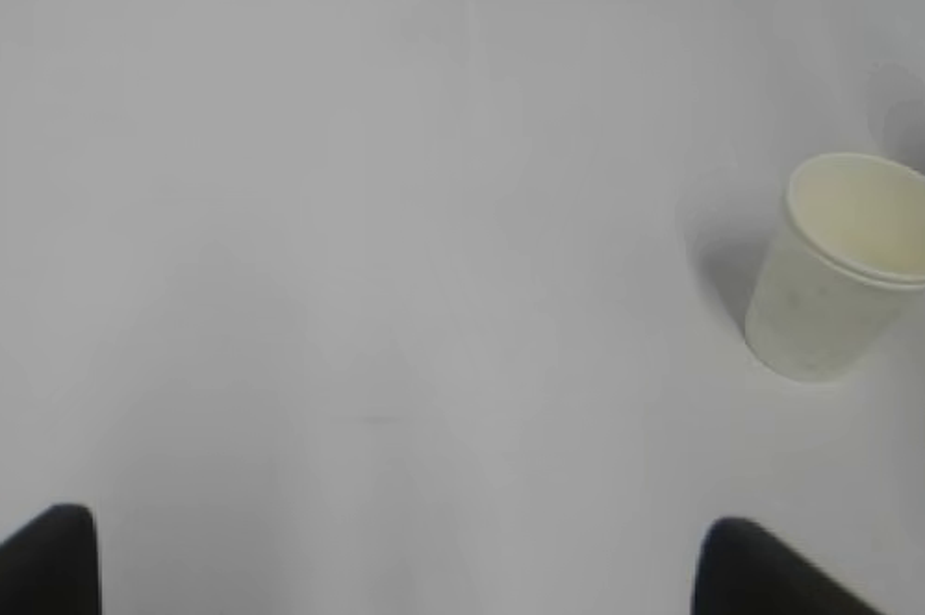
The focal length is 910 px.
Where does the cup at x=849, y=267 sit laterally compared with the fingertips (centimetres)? Right: 17.8 cm.
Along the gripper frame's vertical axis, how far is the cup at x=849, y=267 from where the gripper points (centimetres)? Down: 3.6 cm.
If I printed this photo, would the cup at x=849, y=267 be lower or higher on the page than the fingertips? Higher.
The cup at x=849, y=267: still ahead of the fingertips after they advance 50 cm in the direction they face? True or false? False.
